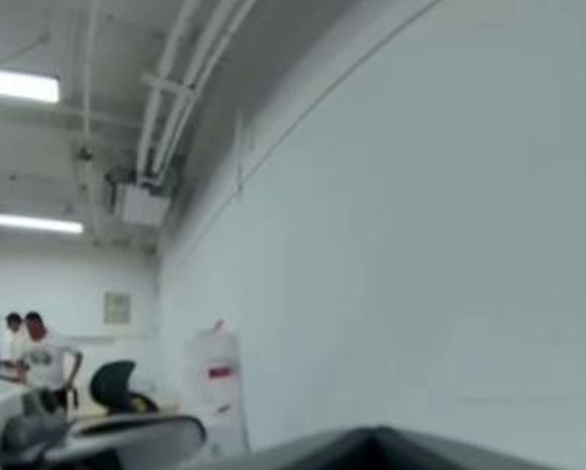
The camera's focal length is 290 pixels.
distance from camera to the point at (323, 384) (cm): 85
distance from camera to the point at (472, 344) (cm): 46
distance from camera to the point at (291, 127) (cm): 137
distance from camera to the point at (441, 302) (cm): 55
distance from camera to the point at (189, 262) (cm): 292
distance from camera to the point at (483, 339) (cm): 45
